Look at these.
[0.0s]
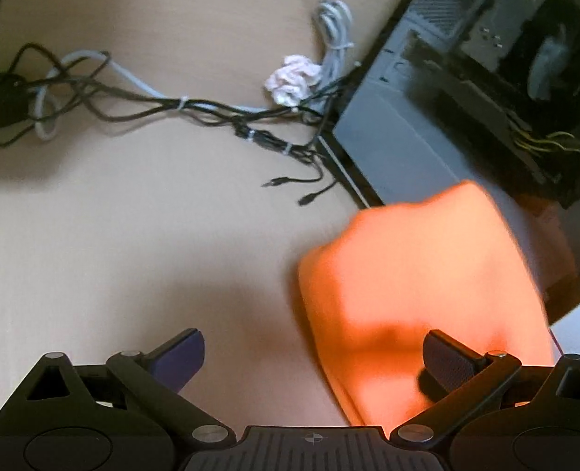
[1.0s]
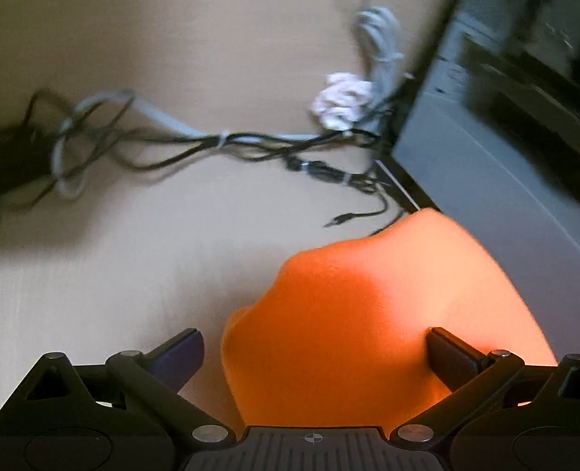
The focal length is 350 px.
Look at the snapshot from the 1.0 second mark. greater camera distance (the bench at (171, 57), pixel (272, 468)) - The bench at (171, 57).
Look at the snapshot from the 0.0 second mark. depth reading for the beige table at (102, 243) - 246 mm.
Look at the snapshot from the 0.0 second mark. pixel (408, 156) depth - 355 mm.
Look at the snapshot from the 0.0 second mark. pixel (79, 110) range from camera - 323 mm.
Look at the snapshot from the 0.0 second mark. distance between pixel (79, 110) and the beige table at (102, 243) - 184 mm.
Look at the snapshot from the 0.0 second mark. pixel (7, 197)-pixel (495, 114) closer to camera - Pixel (7, 197).
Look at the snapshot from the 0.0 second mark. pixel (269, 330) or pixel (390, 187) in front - Pixel (269, 330).
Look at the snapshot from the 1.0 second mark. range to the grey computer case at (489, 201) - 292 mm.
